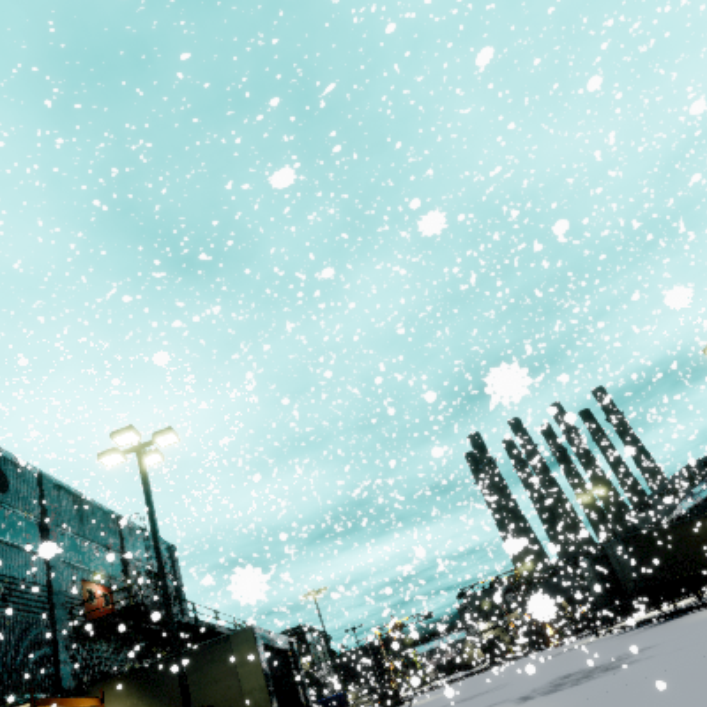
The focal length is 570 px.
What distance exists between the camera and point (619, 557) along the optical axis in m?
31.2

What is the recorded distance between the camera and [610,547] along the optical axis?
32.1 meters

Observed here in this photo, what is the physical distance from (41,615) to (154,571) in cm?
1403

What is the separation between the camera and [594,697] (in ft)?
34.8

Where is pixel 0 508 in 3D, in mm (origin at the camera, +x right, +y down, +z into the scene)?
(-14698, 6530, 21873)

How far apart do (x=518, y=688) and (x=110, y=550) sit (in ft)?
72.3

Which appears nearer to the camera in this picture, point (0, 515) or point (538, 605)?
point (538, 605)

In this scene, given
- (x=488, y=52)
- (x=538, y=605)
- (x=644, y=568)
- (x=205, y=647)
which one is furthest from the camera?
(x=644, y=568)

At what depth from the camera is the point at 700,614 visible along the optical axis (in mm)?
24991

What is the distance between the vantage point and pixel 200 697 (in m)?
20.1

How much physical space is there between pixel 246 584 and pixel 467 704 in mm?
23644

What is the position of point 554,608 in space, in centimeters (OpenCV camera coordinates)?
(132, 173, 373)

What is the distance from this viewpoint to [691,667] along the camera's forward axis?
10.1m

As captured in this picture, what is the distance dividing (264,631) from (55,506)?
12.0m

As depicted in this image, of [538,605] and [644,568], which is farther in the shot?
[644,568]

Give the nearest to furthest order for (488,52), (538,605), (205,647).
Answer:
(538,605)
(488,52)
(205,647)

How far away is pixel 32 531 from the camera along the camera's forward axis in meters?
23.4

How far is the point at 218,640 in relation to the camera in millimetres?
21113

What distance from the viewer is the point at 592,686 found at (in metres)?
12.4

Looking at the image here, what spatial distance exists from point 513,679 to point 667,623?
803cm

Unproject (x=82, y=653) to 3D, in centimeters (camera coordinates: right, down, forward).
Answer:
(-1217, 1348, 2315)

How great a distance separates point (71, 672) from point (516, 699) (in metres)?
17.7

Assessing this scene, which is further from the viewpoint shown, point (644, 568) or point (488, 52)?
point (644, 568)
